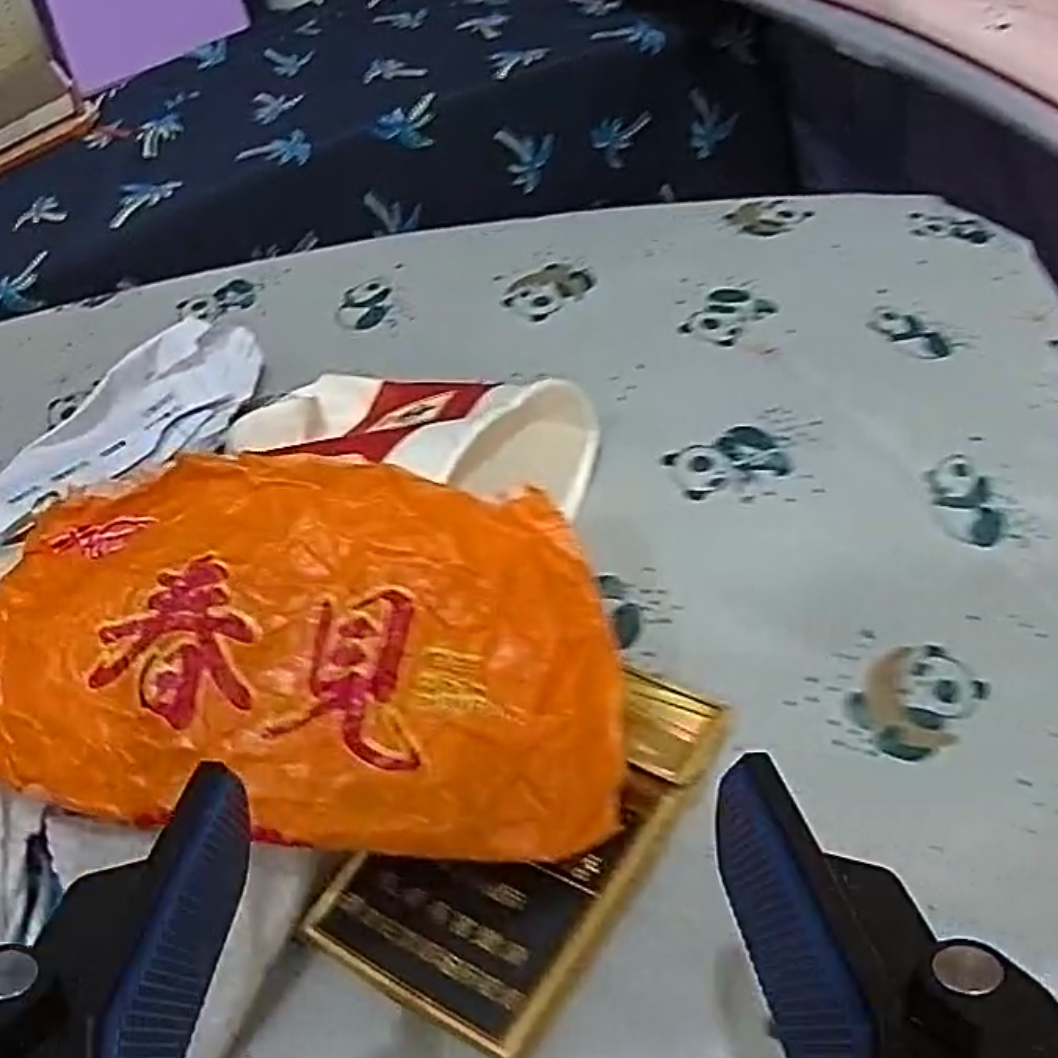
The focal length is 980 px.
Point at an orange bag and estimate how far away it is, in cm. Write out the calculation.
Position in the image: (394, 651)
Endpoints: (269, 835), (315, 456)
Size in the image = √((315 − 269)² + (835 − 456)²) = 382 px
True size ≈ 7.8 cm
Depth = focal length × true size ÷ size in the image = 980 × 7.8 ÷ 382 = 20.0 cm
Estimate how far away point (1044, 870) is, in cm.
18.5
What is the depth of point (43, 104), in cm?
64.3
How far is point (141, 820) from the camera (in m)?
0.18
